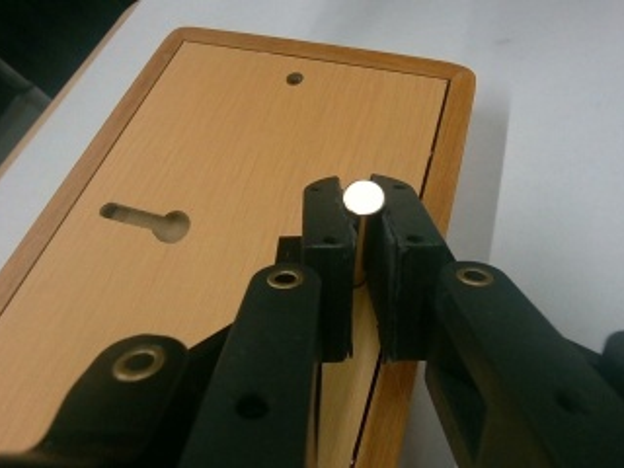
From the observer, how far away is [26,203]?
310 millimetres

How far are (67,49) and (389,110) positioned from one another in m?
1.980

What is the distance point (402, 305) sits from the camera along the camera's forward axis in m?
0.083

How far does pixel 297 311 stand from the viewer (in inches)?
2.66

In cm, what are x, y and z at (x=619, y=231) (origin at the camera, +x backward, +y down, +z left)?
(-11.2, -0.1, -8.4)

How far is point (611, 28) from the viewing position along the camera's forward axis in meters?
0.149

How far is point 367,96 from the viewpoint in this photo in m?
0.145

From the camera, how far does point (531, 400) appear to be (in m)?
0.050

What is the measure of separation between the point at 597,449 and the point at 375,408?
0.063 meters

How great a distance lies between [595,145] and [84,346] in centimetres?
15.7

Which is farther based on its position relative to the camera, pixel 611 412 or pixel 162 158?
pixel 162 158

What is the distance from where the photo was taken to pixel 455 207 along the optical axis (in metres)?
0.140

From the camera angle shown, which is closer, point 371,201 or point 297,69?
point 371,201

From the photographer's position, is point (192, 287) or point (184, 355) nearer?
point (184, 355)

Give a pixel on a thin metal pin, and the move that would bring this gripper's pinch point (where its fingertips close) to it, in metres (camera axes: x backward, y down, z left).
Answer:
(363, 197), offset (0.010, -0.004, -0.003)

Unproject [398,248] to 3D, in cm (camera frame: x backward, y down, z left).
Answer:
(-8.0, 0.3, -1.7)

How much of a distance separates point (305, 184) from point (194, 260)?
0.129ft

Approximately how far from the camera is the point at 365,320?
0.102m
